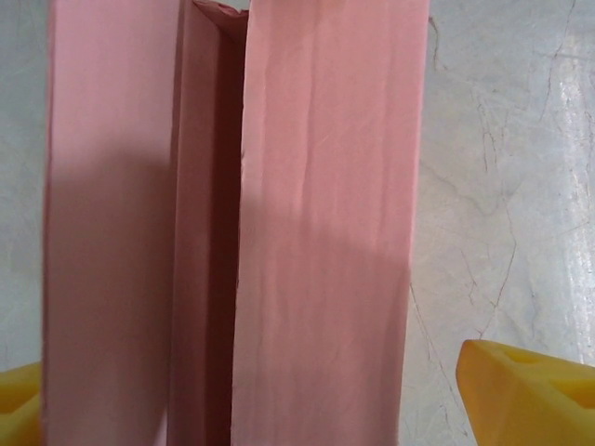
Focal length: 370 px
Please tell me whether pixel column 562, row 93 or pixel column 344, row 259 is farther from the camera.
The farther one is pixel column 562, row 93.
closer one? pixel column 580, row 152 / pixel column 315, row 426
Pixel column 315, row 426 is closest.
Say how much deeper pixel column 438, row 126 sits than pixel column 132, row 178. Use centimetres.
About 9.8 centimetres further away.
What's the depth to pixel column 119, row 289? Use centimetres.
7.3 centimetres, roughly.
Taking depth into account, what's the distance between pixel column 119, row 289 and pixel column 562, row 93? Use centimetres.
Just about 19.4 centimetres.
